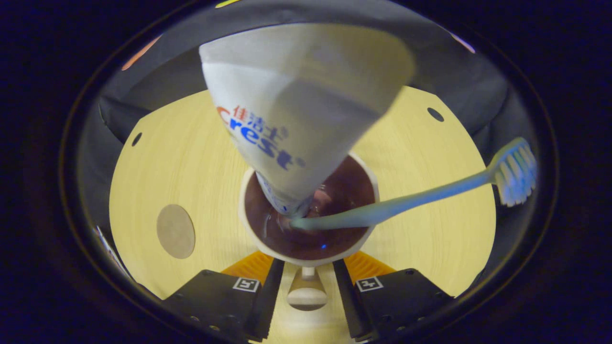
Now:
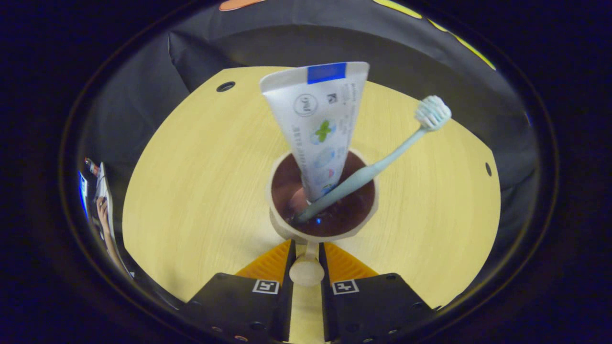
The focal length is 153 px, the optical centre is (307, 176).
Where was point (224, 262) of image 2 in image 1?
hidden
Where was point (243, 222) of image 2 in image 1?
[217, 236]
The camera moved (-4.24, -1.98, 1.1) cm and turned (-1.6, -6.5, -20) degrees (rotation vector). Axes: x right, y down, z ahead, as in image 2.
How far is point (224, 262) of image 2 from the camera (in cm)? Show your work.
Match in image 1: hidden, so can't triangulate
Depth ≈ 14.0 cm
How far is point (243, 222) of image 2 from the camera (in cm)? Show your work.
Match in image 1: (217, 236)
Lens distortion: too large to triangulate
Depth ≈ 15.9 cm
